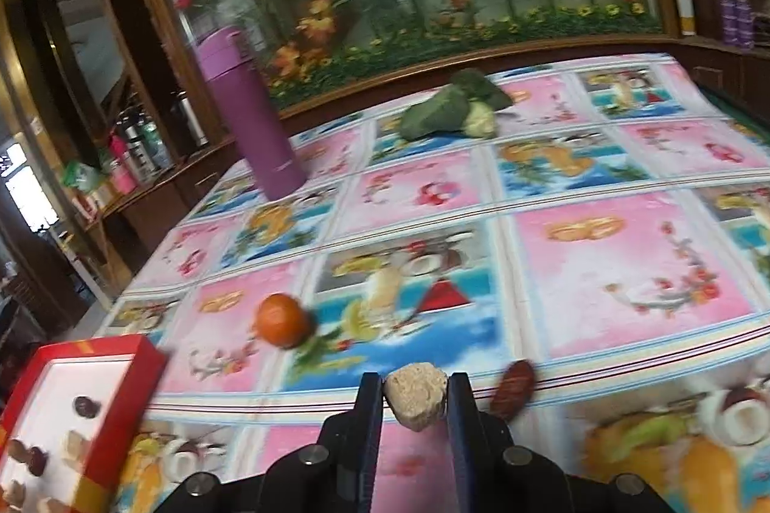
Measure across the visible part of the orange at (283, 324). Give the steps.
Actual size ≈ 3.3 cm
Edge pixels: (272, 346), (297, 298)
Size in pixels = √((297 - 272)² + (346 - 298)²) = 54 px
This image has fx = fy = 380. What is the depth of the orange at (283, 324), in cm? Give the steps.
Depth = focal length · actual size / size in pixels = 380 · 3.3 / 54 = 23.2 cm
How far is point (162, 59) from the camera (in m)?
1.16
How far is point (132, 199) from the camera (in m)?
1.30
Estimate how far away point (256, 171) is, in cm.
41.9
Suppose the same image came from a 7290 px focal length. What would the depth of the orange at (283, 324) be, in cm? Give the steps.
Depth = focal length · actual size / size in pixels = 7290 · 3.3 / 54 = 445.5 cm
